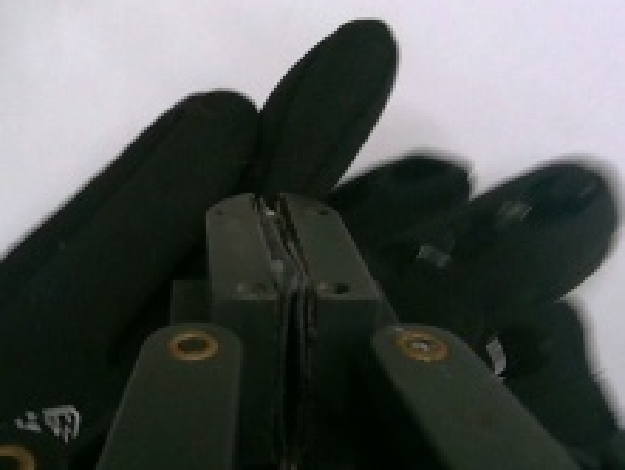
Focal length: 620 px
Pixel <250, 230> lies at roughly 0.094 m from the camera.
The photo places pixel <419, 253> at a depth of 0.122 m.
In this image, the depth of pixel <400, 372> is roughly 0.069 m.
The z-distance from the camera to pixel <417, 403> is 0.064 m.
In the real scene, pixel <255, 142> and pixel <417, 403> are separated by 0.083 m, point to point.
